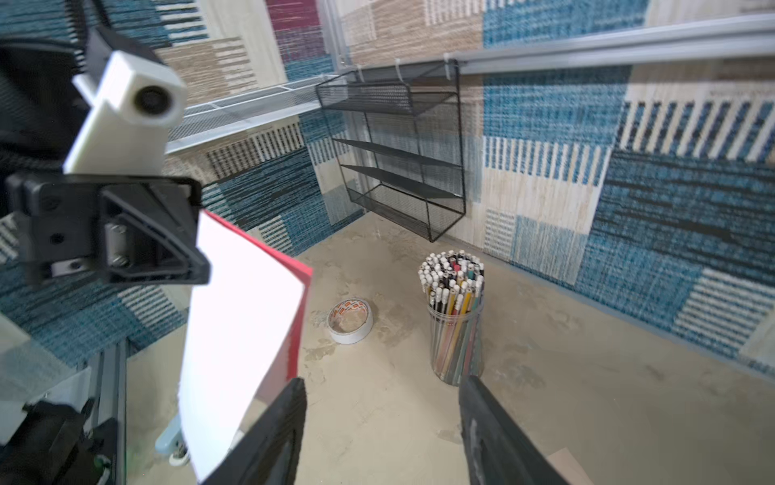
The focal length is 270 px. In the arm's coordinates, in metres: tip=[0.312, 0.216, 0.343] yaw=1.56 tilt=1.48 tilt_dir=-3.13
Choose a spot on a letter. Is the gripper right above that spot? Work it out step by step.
Letter: at (239, 328)
Going straight down, the gripper lands: below the image
Offset right in the image ≈ -0.083 m
Offset up in the image ≈ 0.051 m
Image right, in the arm's axes = (cos(yaw), sin(yaw)) = (cos(1.56), sin(1.56)) = (0.011, 1.000)
Image up, in the arm's axes = (-sin(yaw), cos(yaw)) = (-1.000, 0.011)
Move = offset right · image right + offset up · image up = -0.083 · (0.011, 1.000) + 0.051 · (-1.000, 0.011) = (-0.052, -0.082) m
Target = tip + move = (0.312, 0.216) + (-0.052, -0.082) = (0.260, 0.134) m
Distance to move = √((-0.052)² + (-0.082)²) = 0.097 m
Lined up (within 0.02 m)? 0.097 ≥ 0.02, so no
